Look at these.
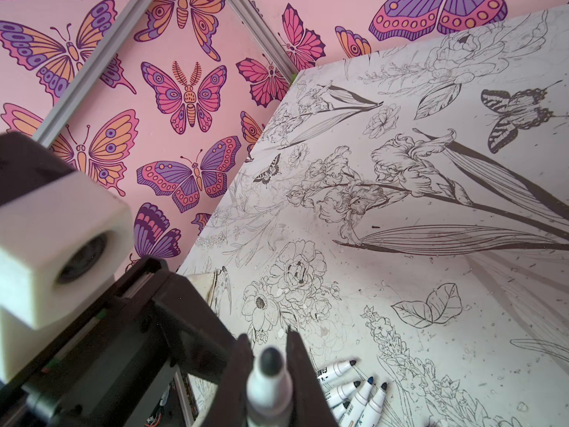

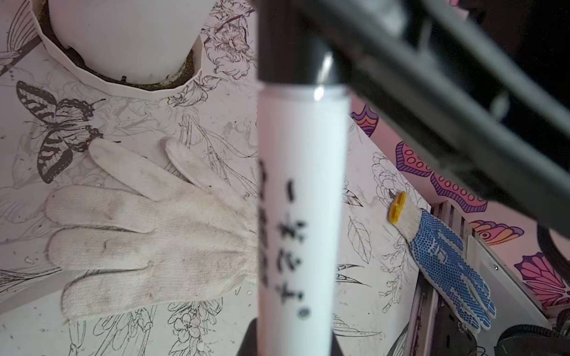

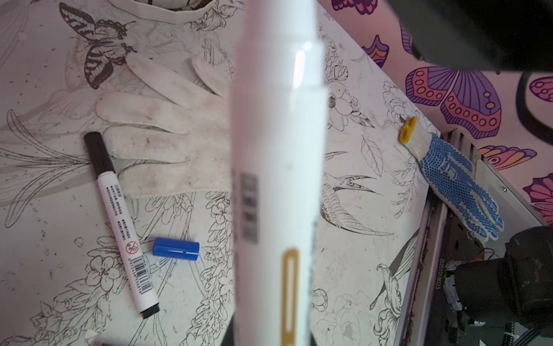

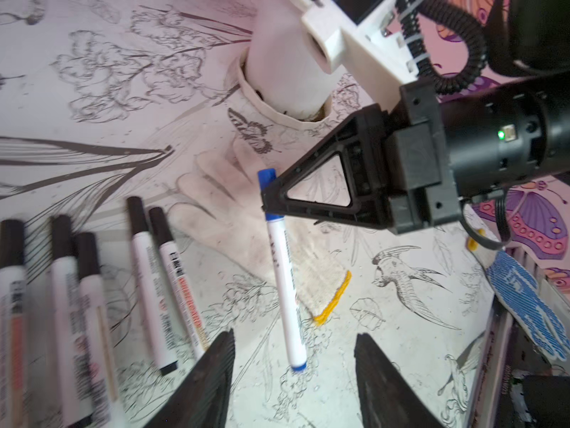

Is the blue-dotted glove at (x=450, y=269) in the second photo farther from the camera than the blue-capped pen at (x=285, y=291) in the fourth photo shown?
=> Yes.
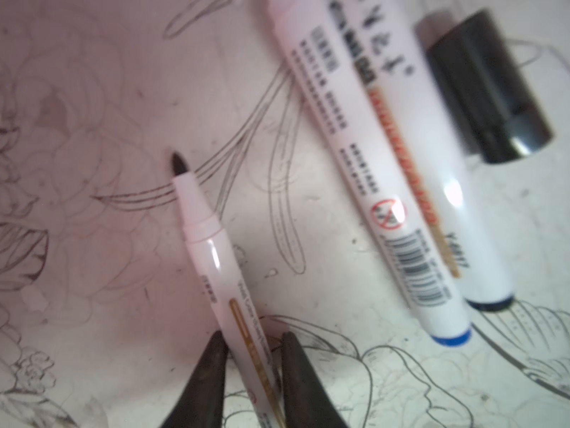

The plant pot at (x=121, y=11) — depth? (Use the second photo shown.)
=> Approx. 9.6 inches.
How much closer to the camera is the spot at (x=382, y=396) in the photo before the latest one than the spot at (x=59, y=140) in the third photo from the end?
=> 5.5 inches.
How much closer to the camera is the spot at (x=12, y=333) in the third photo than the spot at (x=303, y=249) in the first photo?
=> 9.8 inches.
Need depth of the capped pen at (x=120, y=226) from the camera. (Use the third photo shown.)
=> Approx. 7.9 inches.
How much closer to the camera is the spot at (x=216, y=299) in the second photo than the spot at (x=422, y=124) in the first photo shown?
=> 3.7 inches.
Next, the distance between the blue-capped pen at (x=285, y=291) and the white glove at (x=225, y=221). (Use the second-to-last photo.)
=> Approx. 4.8 inches.
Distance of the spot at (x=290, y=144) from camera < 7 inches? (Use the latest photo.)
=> Yes.
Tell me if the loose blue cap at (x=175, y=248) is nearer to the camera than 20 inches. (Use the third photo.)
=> Yes.
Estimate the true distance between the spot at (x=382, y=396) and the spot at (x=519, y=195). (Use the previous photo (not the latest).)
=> Approx. 23.7 inches.
